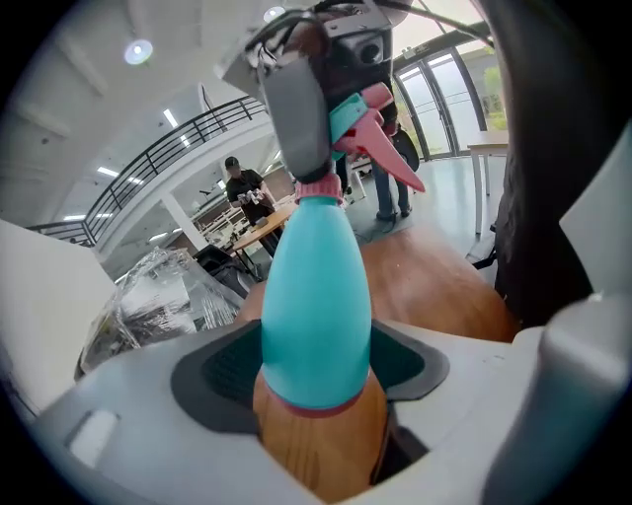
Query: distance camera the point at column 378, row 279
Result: ~28.0 cm
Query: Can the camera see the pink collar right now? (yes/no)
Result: Yes
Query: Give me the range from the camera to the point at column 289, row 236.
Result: ~7.7 cm
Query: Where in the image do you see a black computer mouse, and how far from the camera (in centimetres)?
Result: I can't tell, because I don't see any black computer mouse.
